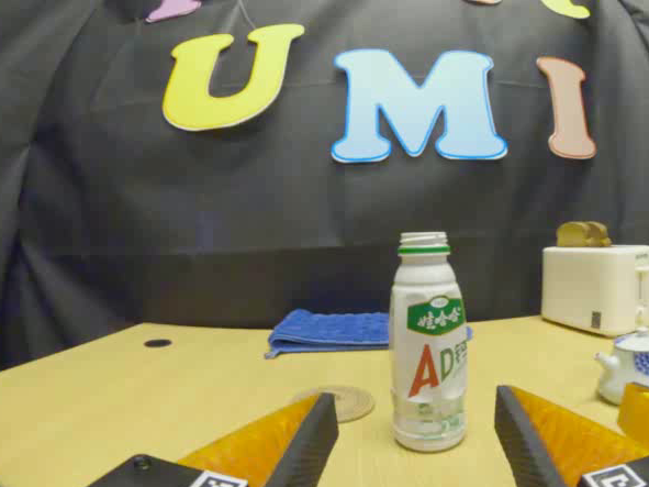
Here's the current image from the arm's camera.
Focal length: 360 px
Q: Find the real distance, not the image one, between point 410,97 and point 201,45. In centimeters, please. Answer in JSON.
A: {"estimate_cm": 56.7}
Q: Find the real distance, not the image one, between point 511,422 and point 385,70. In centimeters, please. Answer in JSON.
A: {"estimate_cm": 75.0}
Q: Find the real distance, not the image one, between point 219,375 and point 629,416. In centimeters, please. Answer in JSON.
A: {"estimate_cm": 50.2}
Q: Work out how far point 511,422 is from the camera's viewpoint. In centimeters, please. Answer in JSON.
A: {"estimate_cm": 10.0}
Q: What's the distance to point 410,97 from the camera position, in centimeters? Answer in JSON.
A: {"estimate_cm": 65.1}
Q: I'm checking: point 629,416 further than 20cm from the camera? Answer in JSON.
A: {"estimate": false}
